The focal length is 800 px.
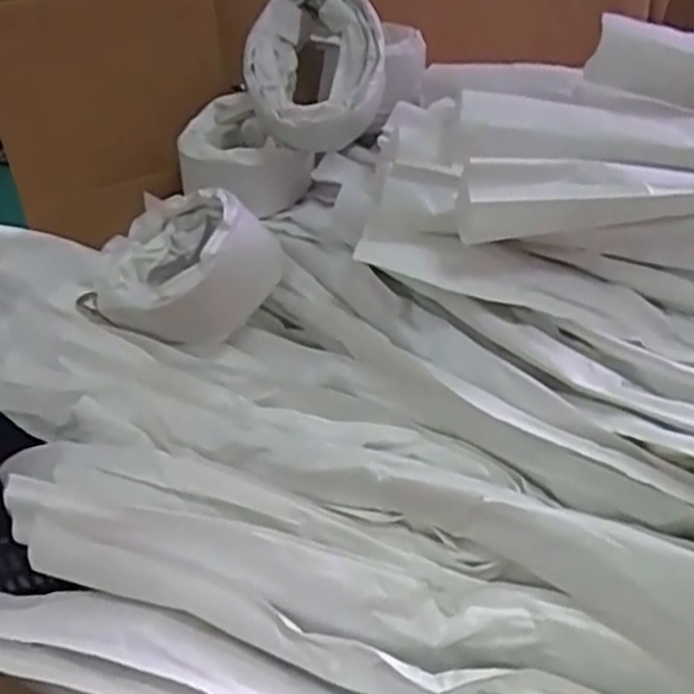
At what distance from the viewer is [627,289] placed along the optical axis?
1.471 ft

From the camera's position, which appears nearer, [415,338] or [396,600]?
[396,600]

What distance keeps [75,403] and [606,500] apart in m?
0.31

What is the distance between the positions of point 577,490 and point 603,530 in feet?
0.14

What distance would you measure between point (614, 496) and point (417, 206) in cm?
18.1

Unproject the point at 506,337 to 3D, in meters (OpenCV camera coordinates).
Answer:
(0.086, -0.005, 0.426)

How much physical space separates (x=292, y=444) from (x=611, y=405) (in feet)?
0.54

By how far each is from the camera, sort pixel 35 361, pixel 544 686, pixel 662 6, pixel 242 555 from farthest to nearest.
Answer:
pixel 662 6, pixel 35 361, pixel 242 555, pixel 544 686

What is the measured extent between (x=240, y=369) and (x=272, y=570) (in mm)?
129

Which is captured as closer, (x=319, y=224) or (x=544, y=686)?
(x=544, y=686)

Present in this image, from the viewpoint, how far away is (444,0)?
619 mm

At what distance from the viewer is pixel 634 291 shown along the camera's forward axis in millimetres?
449

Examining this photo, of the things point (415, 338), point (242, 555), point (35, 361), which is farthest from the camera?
point (35, 361)

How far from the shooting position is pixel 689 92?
1.486 ft

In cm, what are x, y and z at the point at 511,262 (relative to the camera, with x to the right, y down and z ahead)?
(9.2, -4.7, 44.2)

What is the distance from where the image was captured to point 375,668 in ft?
1.24

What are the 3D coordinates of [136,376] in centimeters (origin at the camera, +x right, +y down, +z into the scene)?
(-12.3, 1.7, 46.7)

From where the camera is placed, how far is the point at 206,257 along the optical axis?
450mm

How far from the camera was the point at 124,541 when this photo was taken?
413 millimetres

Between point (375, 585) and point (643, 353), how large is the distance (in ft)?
0.61

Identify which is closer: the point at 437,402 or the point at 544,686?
the point at 544,686

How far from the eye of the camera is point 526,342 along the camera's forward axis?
16.74 inches

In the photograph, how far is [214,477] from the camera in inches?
16.91
